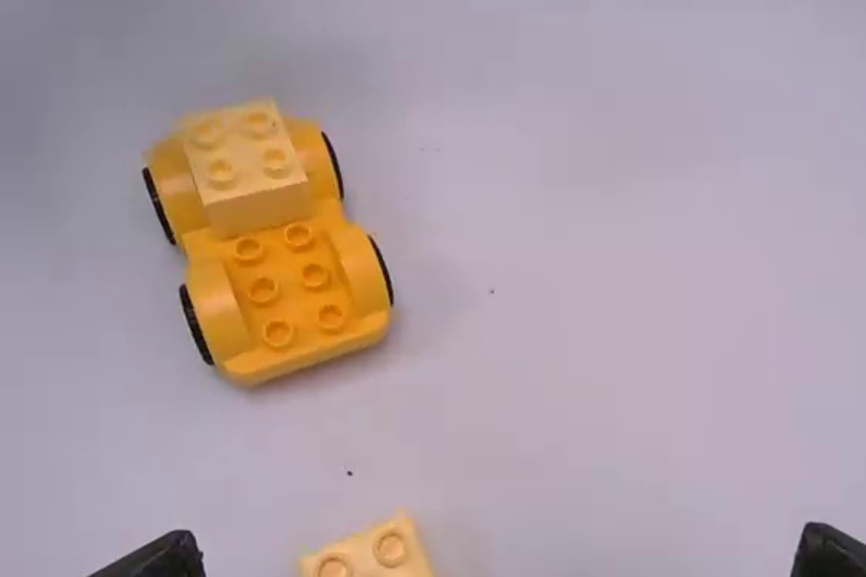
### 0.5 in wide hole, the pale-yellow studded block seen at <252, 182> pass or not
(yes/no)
no

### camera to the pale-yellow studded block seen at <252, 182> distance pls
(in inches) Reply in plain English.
The camera sees the pale-yellow studded block seen at <252, 182> at a depth of 7.1 in.

